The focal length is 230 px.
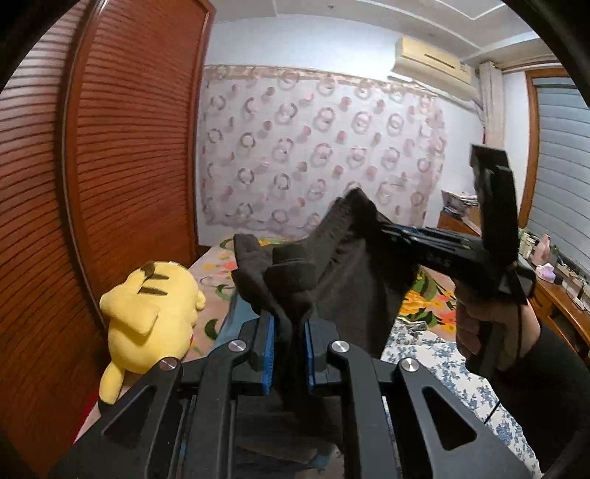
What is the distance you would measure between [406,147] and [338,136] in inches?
24.26

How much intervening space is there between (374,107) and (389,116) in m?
0.153

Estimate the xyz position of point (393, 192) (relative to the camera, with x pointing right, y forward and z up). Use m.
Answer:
(0.920, 1.829, 0.487)

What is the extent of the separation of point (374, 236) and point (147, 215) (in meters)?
0.784

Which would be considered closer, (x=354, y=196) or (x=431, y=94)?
(x=354, y=196)

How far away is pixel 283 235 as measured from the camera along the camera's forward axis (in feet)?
6.786

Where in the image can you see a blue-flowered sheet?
(443, 365)

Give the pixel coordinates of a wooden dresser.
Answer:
(561, 299)

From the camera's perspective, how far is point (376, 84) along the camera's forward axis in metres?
1.480

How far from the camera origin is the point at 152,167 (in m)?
0.685

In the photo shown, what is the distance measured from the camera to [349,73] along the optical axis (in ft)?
4.857

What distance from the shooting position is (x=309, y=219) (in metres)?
1.992

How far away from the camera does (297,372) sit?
96 millimetres

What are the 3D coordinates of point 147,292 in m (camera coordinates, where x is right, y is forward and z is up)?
(-0.358, 0.488, -0.111)

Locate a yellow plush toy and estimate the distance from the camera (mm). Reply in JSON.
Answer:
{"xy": [148, 317], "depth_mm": 389}

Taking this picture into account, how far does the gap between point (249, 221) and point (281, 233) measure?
309mm

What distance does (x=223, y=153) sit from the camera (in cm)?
182.1

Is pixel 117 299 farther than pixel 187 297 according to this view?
No

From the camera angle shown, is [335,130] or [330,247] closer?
[330,247]

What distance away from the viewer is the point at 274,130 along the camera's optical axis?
1719 millimetres

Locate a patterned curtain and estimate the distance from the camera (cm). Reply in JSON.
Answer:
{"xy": [313, 155], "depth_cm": 178.2}
